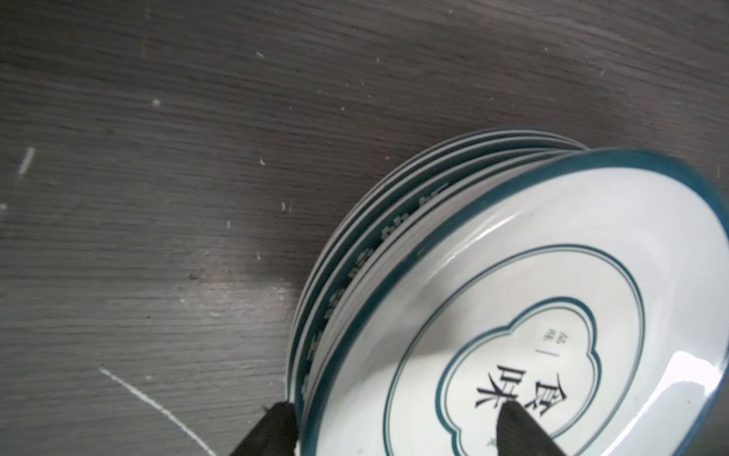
Input: Which is the far one, pixel <554, 58> or pixel <416, 410>?
Output: pixel <554, 58>
Input: Tell me the distance from the viewpoint to pixel <67, 307>. Use metres. Leave out the unit.
Output: 0.127
Input: Need depth of pixel <654, 451> from the camera. Use metres. Leave out the unit.
Output: 0.139
Input: If I drew a straight line from pixel <67, 307> to pixel <416, 410>, how long would it be (metres)? Leave out the unit.
Output: 0.131
Input: whether pixel <717, 111> is farther from the viewer than pixel <76, 240>
Output: Yes
Input: Tell me the distance from the viewpoint to pixel <634, 166>. Use metres. Leave out the unit.
Output: 0.087
Input: What is the true 3D distance from pixel <554, 58> to pixel <634, 166> (metres)? Leave out the unit.
Output: 0.071
